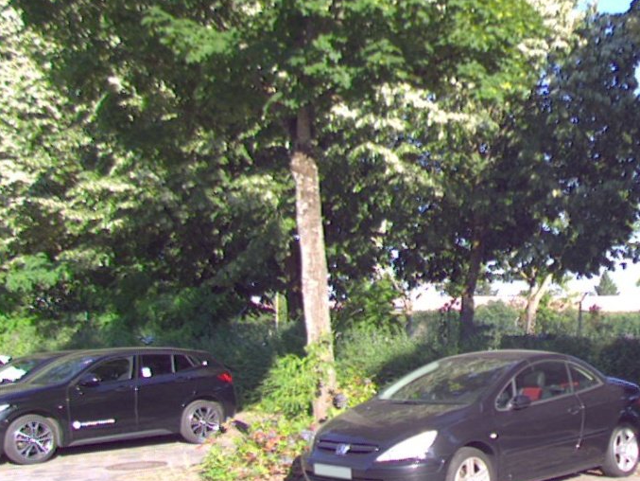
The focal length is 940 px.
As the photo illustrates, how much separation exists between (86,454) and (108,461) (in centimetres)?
136

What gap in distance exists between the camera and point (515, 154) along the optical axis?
21128 millimetres

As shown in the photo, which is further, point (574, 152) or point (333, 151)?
point (333, 151)

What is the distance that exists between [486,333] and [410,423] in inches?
389

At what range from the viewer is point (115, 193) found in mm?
21418

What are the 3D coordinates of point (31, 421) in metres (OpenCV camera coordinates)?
(-3.93, 2.47, 13.74)

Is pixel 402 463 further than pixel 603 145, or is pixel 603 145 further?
pixel 603 145

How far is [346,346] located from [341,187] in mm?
4027

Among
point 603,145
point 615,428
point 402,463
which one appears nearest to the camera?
point 402,463

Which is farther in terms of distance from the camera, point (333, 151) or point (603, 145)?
point (333, 151)

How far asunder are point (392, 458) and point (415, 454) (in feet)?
0.64

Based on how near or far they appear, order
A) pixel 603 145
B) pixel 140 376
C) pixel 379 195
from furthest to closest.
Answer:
1. pixel 379 195
2. pixel 603 145
3. pixel 140 376

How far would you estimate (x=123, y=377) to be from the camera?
15.1m

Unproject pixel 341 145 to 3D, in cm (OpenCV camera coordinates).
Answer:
(55, -202, 2138)

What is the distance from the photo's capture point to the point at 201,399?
15627mm

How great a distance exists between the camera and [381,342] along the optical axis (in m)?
18.1

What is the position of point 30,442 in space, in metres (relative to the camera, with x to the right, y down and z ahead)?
(-3.92, 2.73, 13.66)

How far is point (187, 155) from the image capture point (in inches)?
575

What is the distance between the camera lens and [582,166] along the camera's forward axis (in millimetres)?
19053

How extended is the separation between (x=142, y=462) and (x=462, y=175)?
10.2 metres

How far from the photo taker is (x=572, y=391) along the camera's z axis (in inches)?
370

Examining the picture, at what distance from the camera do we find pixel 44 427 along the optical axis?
1380cm

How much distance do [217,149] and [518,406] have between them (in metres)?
13.9
